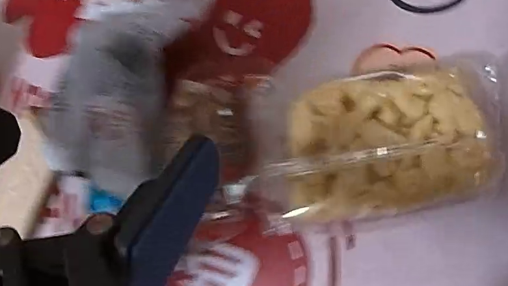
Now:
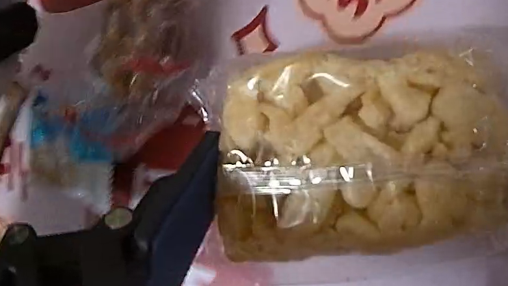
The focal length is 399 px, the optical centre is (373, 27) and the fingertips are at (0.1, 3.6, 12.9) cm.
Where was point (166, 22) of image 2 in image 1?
[231, 133]
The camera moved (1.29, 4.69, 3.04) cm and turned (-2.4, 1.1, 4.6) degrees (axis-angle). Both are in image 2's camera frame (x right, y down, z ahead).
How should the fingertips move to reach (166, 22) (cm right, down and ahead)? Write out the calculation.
In image 1: (231, 133)
Lens distortion: too large to triangulate
Estimated depth: about 13.5 cm
Right of the camera: about -7.7 cm
Down from the camera: about -0.2 cm
Offset = (right, down, depth) - fingertips = (-7.7, -0.2, 13.5) - (0.1, 3.6, 12.9) = (-7.8, -3.8, 0.6) cm
Would the fingertips close on that exact spot? no
